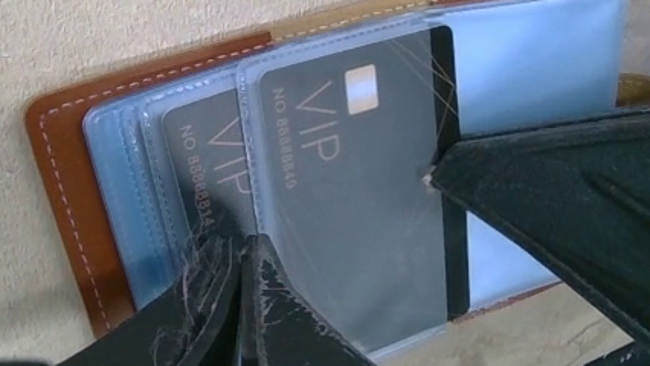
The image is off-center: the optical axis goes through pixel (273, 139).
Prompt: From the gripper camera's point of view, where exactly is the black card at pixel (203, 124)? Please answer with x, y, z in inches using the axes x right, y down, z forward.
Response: [-0.6, -0.1, 5.7]

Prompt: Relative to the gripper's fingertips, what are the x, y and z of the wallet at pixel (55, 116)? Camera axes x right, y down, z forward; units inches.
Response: [-1.5, -1.2, -0.5]

